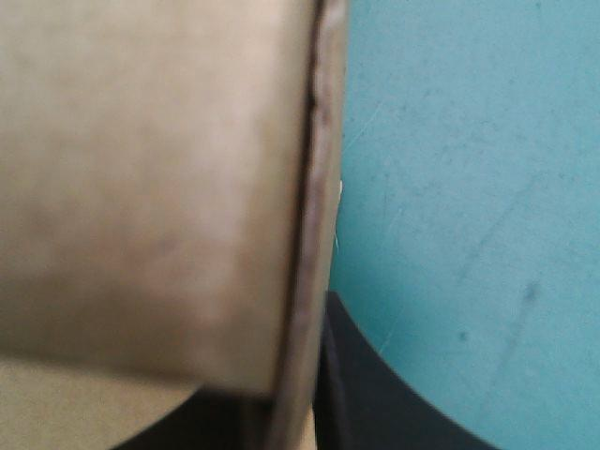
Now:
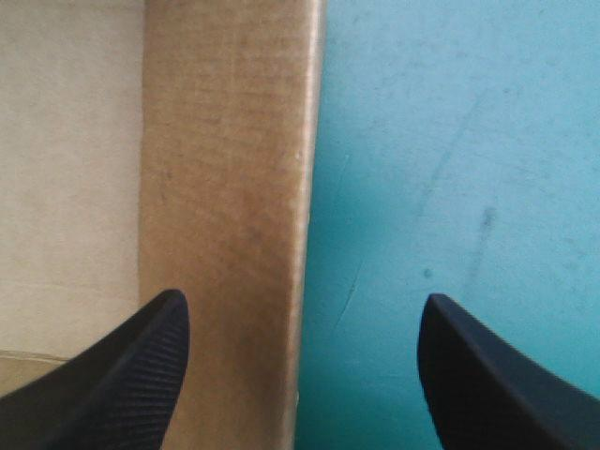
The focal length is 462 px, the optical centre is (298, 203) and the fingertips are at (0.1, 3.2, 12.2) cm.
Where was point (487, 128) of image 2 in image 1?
[538, 207]
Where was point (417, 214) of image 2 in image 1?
[461, 276]
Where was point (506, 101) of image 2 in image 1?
[560, 185]
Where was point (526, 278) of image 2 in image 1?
[566, 361]
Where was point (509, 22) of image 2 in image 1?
[571, 116]
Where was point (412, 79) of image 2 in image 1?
[471, 150]
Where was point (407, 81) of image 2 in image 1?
[467, 151]
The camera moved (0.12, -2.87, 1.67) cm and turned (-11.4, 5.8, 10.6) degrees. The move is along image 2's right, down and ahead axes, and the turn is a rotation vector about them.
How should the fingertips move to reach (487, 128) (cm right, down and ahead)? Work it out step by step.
Match in image 1: (538, 207)
Lens distortion: small
Without the rotation = (538, 207) rotated by (11.4, -5.8, -10.6) degrees = (475, 77)
Shift in y = 77 - 128 = -51 px
Pixels from centre = 77 - 203 = -126 px
Depth = (focal length * move down - pixels from centre * move ahead) / shift = (462 * (-2.87) - (-126) * 1.67) / (-51) = (-1325.94 - (-210.42)) / (-51) = -1115.52 / (-51) = 21.9 cm
Right of the camera = (x - centre x) * depth / focal length = (487 - 298) * 21.9 / 462 = 9.0 cm
Down from the camera = (y - centre y) * depth / focal length = (128 - 203) * 21.9 / 462 = -3.6 cm
From the fingertips = (right, down, depth) - fingertips = (9.0, -3.6, 21.9) - (0.1, 3.2, 12.2) = (8.9, -6.8, 9.7) cm
Between the fingers? no
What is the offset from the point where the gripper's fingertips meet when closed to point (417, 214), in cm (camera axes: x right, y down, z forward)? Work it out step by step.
Match in image 1: (461, 276)
Lens distortion: small
Without the rotation = (461, 276) rotated by (11.4, -5.8, -10.6) degrees = (411, 157)
Shift in y = 157 - 214 = -57 px
Pixels from centre = 157 - 203 = -46 px
Depth = (focal length * move down - pixels from centre * move ahead) / shift = (462 * (-2.87) - (-46) * 1.67) / (-57) = (-1325.94 - (-76.82)) / (-57) = -1249.12 / (-57) = 21.9 cm
Right of the camera = (x - centre x) * depth / focal length = (417 - 298) * 21.9 / 462 = 5.6 cm
Down from the camera = (y - centre y) * depth / focal length = (214 - 203) * 21.9 / 462 = 0.5 cm
From the fingertips = (right, down, depth) - fingertips = (5.6, 0.5, 21.9) - (0.1, 3.2, 12.2) = (5.5, -2.7, 9.7) cm
Between the fingers? no
